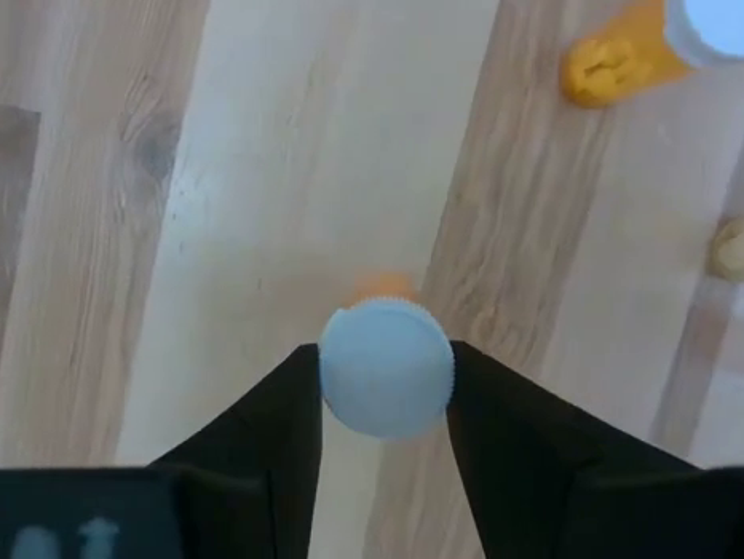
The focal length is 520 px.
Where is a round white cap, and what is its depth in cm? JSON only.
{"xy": [387, 369], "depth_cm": 10.0}
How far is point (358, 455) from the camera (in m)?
0.180
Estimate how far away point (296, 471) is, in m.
0.073
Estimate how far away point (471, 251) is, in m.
0.172
